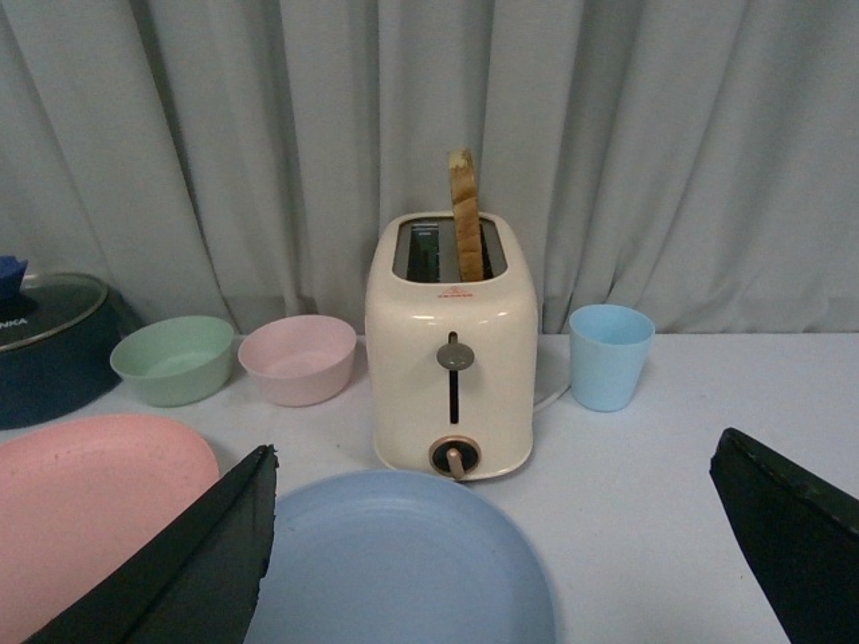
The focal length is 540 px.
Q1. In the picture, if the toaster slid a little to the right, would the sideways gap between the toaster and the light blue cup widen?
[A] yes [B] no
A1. [B]

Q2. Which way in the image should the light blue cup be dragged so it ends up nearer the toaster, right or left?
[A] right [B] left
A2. [B]

